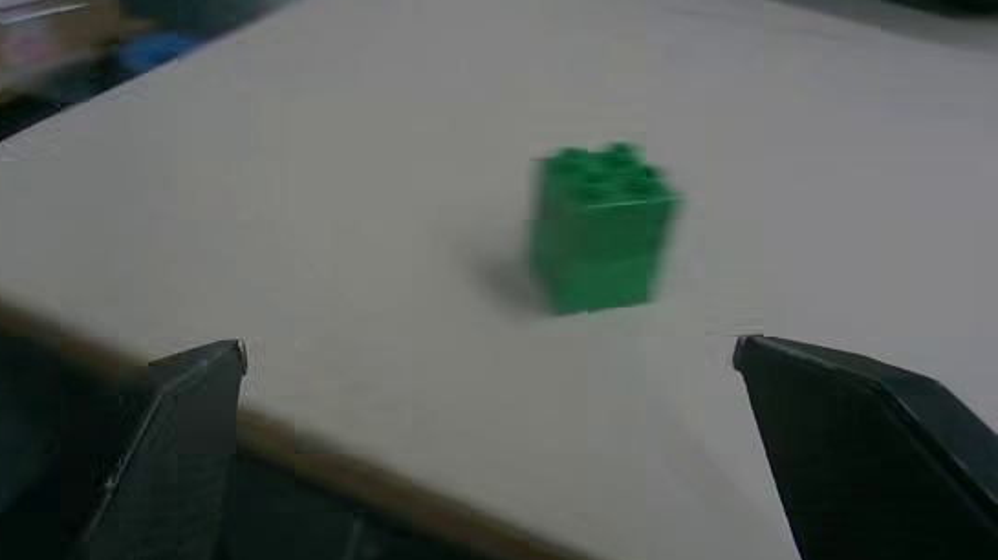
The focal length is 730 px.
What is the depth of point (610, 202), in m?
0.191
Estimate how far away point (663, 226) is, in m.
0.196
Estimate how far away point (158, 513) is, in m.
0.070
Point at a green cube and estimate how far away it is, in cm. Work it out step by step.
Location: (603, 229)
Edge pixels: (603, 149), (603, 310)
Size in pixels = 310 − 149 = 161 px
Physical size ≈ 4.6 cm
Distance from the camera = focal length × physical size / size in pixels = 730 × 4.6 / 161 = 20.9 cm
